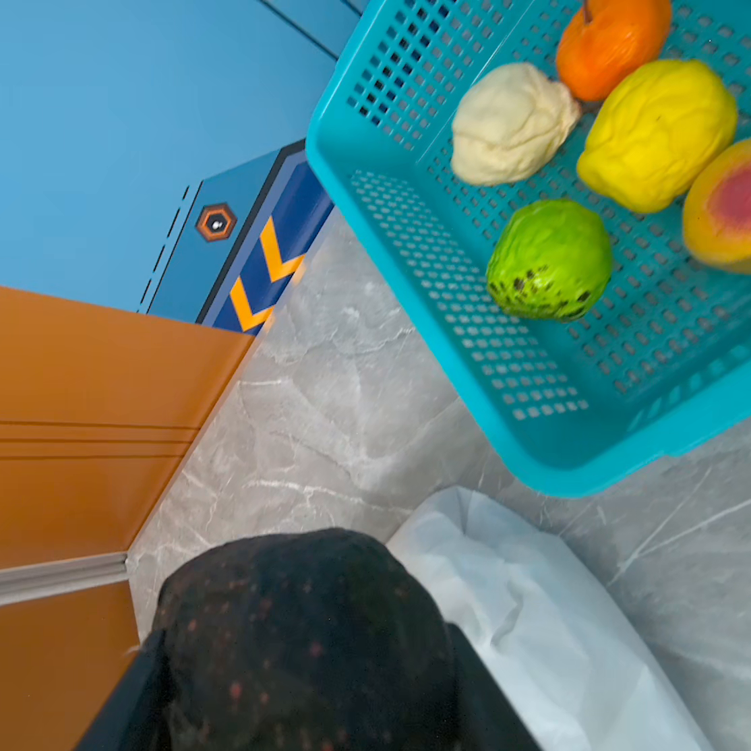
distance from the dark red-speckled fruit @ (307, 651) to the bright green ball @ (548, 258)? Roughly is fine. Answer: Measured point to point, the dark red-speckled fruit @ (307, 651) and the bright green ball are 28 cm apart.
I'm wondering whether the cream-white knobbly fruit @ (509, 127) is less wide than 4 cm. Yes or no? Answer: no
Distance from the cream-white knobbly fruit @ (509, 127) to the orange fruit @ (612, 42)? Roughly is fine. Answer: The Euclidean distance from the orange fruit @ (612, 42) to the cream-white knobbly fruit @ (509, 127) measures 7 cm.
